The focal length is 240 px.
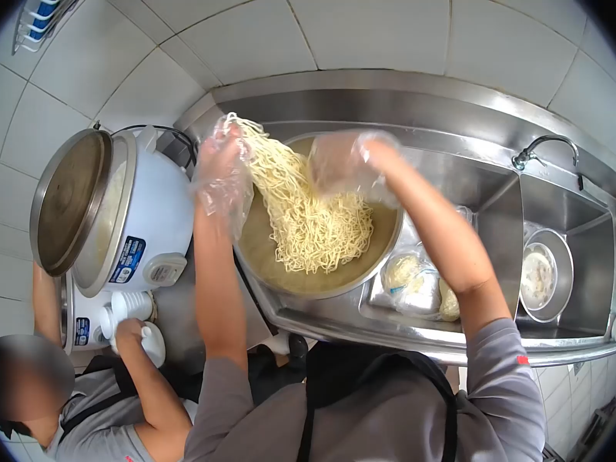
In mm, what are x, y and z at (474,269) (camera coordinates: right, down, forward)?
(188, 42, 216)

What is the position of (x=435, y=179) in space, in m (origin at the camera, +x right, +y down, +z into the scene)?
(0.523, -0.214, 0.854)

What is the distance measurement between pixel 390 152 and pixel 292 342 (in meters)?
1.278

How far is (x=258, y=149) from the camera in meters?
0.270

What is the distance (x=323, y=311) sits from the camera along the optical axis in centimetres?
61.1

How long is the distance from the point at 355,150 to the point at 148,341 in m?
0.757

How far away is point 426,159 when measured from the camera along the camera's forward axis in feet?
2.716

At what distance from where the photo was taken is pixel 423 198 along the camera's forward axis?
0.221 meters

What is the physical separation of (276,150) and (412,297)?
0.704m

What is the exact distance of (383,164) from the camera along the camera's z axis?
0.750 ft

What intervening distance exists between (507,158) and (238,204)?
26.63 inches

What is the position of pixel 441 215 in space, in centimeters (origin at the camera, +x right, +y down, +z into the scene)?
(13.9, -1.7, 21.6)

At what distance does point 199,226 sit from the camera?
26.0 centimetres

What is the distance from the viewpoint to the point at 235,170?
23.4 centimetres

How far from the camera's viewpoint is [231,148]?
235 mm

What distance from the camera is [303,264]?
1.745 ft

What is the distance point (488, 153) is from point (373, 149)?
1.637ft
